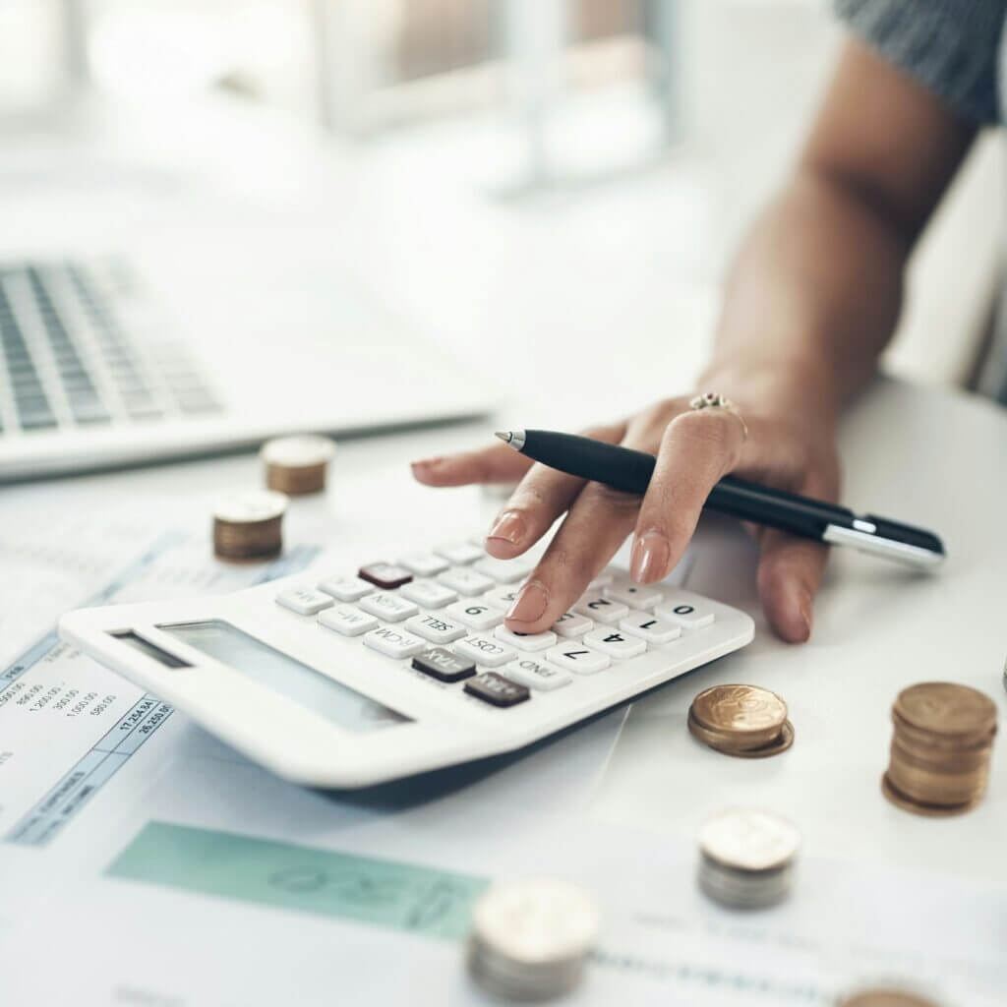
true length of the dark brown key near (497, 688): 0.6 in
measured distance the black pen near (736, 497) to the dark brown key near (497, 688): 4.7 in
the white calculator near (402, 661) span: 6.5 in
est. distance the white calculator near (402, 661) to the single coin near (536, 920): 3.9 in
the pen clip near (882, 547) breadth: 0.2 in
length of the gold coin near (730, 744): 0.9 in
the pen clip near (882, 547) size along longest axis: 1.4 in
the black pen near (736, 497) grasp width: 0.4 in
